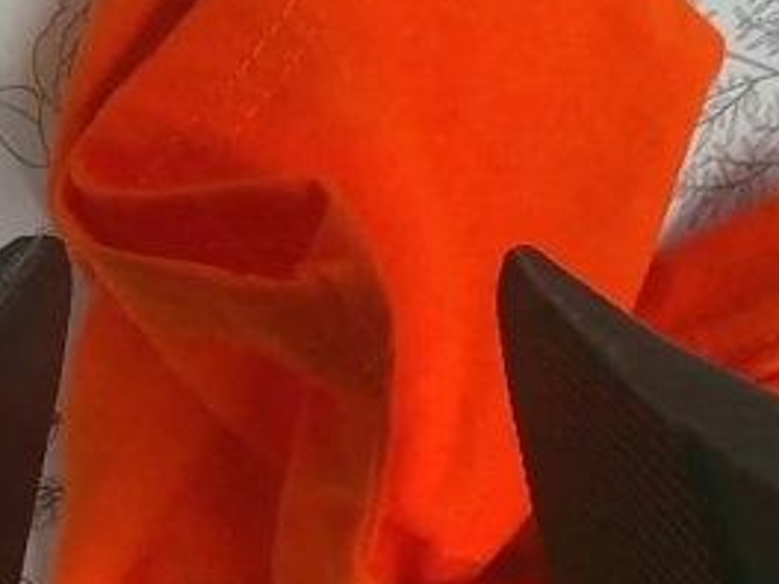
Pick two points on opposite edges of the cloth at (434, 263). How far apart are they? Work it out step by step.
True span ~ 15.4 cm
Opposite edges: (62, 543), (721, 49)
Apparent span = sqrt((721 - 62)**2 + (543 - 49)**2) = 824 px
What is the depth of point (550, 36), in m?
0.205
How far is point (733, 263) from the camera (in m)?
0.244
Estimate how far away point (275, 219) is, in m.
0.159
